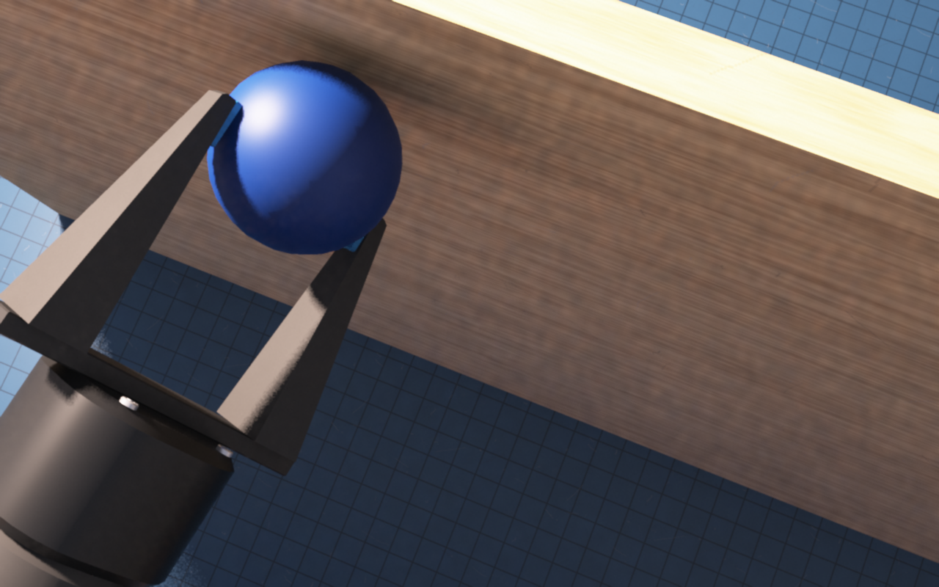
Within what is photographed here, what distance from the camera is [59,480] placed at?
275 mm

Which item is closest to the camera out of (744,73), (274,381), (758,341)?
(744,73)

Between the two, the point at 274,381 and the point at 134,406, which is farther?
the point at 274,381

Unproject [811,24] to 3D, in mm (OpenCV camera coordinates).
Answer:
(363, -285, 1148)

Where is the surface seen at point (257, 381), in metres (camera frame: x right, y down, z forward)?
(-0.065, 0.027, 0.334)

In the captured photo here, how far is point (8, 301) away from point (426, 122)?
0.141 m

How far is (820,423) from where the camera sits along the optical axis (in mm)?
589

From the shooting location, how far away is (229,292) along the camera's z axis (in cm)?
111.2

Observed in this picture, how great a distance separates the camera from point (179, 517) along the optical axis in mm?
294

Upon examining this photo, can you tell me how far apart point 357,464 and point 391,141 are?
799 millimetres

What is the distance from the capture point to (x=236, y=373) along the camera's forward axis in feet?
3.596

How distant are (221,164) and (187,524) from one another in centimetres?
10.0

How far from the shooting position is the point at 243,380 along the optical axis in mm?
338

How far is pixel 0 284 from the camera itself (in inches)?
44.16

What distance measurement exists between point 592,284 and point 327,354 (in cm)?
18.1

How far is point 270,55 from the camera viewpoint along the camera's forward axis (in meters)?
0.351

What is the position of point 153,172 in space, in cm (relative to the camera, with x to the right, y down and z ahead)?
(-8.3, -3.2, 28.5)

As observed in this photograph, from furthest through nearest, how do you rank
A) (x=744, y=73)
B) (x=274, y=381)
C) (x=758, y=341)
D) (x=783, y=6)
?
(x=783, y=6)
(x=758, y=341)
(x=274, y=381)
(x=744, y=73)

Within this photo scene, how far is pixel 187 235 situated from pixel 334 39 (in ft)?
1.974

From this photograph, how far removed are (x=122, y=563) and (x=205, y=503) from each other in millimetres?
27

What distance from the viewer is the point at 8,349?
1.108m

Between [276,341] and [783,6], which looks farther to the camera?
[783,6]
